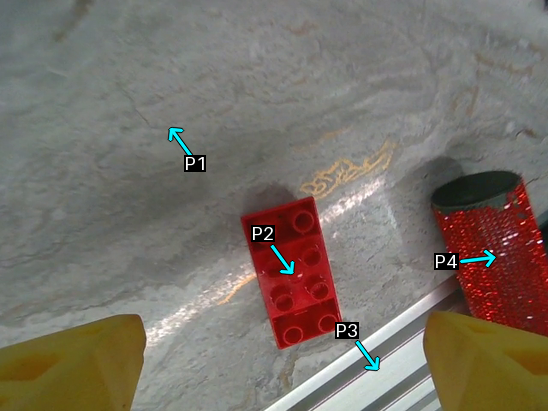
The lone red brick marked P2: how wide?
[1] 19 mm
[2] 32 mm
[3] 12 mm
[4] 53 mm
[2]

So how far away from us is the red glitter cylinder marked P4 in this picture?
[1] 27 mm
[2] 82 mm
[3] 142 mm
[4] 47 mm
[3]

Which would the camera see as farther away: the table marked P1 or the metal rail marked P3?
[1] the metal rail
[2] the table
[1]

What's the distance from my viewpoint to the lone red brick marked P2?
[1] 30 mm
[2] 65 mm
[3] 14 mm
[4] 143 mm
[4]

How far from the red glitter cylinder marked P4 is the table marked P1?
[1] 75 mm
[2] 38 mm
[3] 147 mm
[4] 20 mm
[3]

